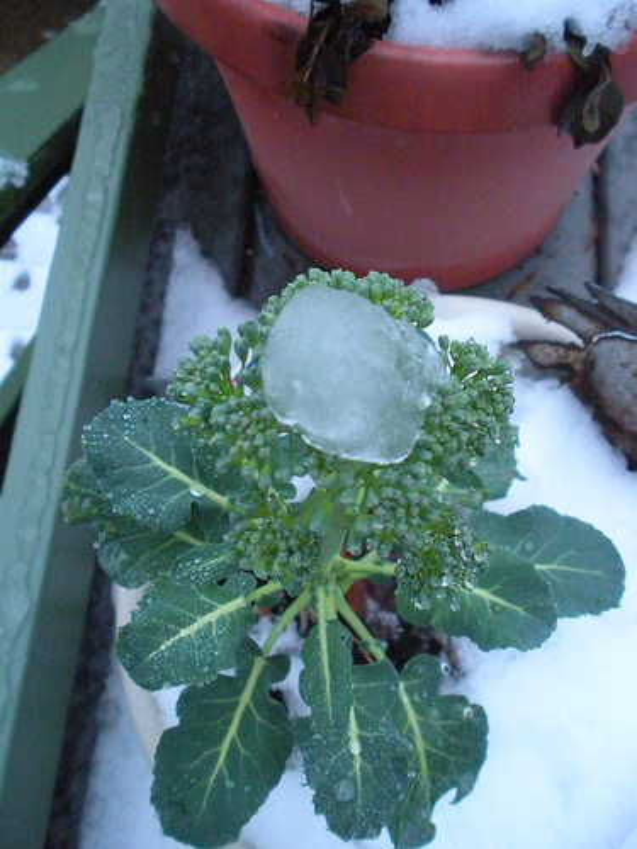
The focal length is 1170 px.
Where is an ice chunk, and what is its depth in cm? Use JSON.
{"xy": [349, 376], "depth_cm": 38.7}
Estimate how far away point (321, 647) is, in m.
0.514
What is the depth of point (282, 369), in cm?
39.5
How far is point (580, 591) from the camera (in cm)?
56.9
